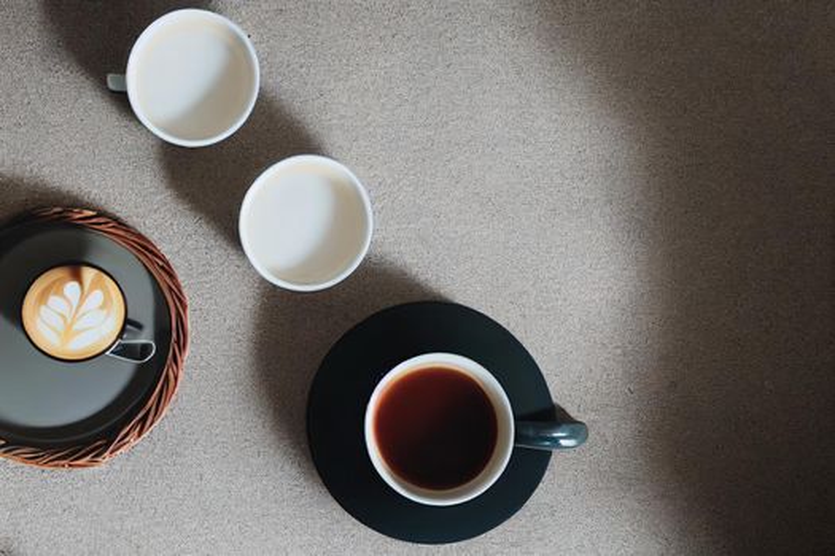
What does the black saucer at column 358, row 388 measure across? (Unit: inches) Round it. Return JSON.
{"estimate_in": 6}
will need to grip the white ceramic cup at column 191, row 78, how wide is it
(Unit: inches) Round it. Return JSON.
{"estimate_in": 3}
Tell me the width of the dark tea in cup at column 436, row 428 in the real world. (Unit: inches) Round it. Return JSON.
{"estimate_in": 3}
